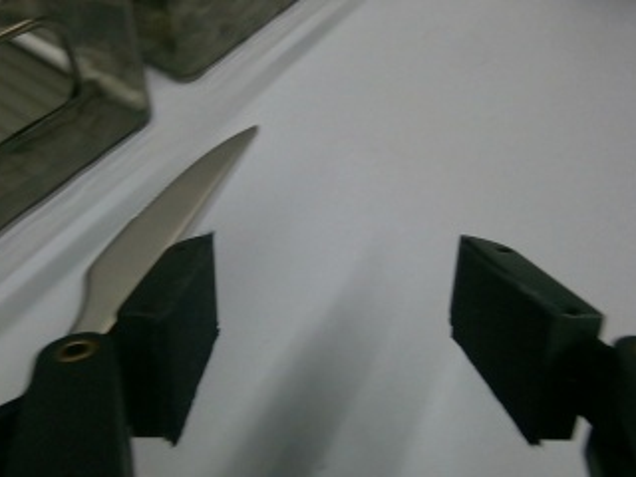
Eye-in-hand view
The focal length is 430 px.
Q: distance camera the knife @ (165, 213)
A: 166 mm
Q: Given point (362, 82) and point (122, 22), return the one closer to the camera.
A: point (122, 22)
Q: What's nearer the camera in this picture, point (416, 424) or point (313, 183)?
A: point (416, 424)
Q: I'm trying to tell which is farther from the camera, point (253, 279) or point (320, 134).
A: point (320, 134)
